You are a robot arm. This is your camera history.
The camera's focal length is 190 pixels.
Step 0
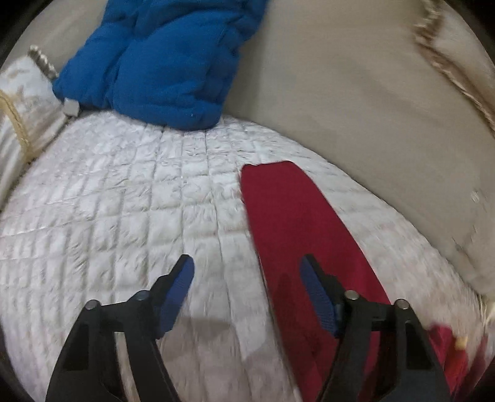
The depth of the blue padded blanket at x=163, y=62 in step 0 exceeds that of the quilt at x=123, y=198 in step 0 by 1.1 inches.
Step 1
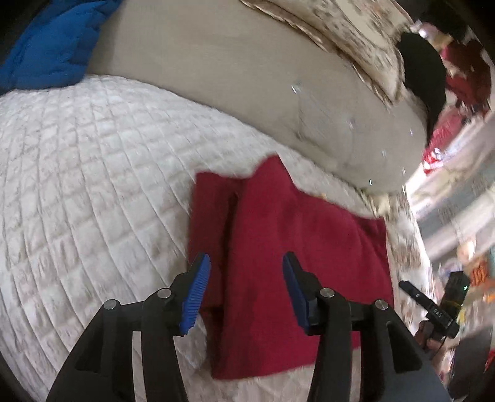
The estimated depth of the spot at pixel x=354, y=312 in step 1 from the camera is 2.5 inches.
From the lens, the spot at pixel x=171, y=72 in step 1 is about 11.5 inches away.
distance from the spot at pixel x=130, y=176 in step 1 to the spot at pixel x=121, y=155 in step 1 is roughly 1.4 inches
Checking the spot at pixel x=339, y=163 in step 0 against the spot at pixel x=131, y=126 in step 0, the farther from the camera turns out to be the spot at pixel x=339, y=163 in step 0.
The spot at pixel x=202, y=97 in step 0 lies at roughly 8.7 inches from the camera.
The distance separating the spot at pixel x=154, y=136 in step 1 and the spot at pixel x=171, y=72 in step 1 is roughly 7.2 inches.
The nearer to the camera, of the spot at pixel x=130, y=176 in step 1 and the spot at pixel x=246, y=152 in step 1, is the spot at pixel x=130, y=176 in step 1.
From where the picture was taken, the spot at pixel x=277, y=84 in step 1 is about 12.6 inches away.
